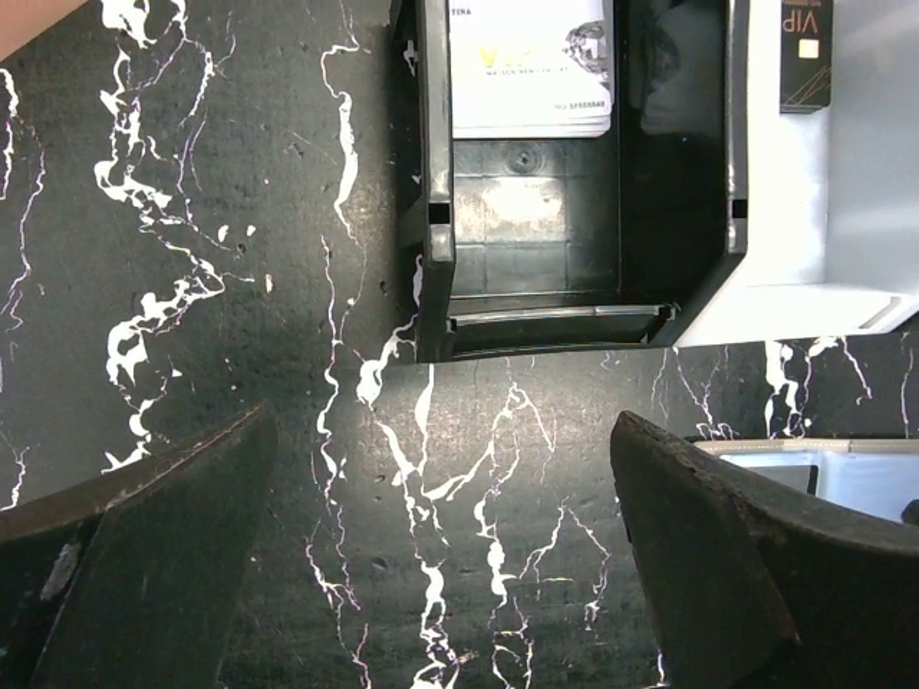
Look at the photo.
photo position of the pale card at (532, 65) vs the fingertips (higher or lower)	Higher.
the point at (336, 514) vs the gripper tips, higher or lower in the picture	Lower.
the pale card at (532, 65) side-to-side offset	3.7 centimeters to the right.
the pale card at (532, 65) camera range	25.0 centimeters.
